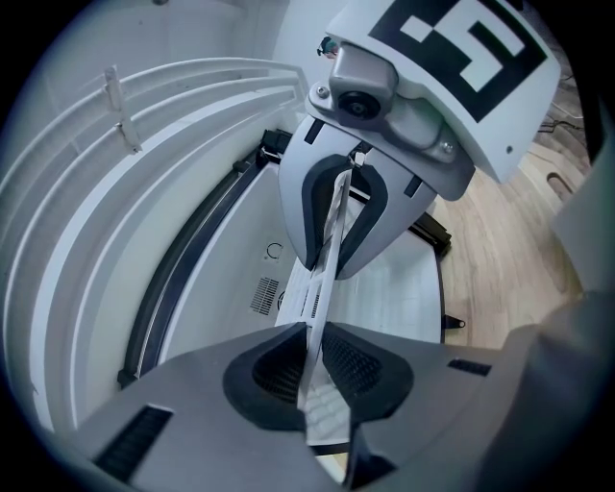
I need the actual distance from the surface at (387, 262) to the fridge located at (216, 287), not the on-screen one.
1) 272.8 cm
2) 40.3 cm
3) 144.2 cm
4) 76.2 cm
2)

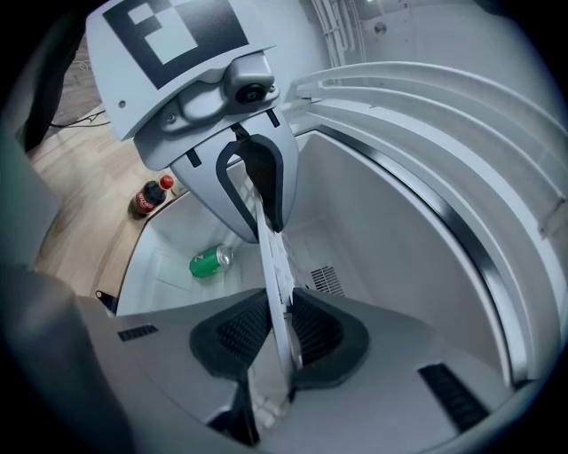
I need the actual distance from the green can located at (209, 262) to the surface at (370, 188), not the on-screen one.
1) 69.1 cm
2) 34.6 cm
2)

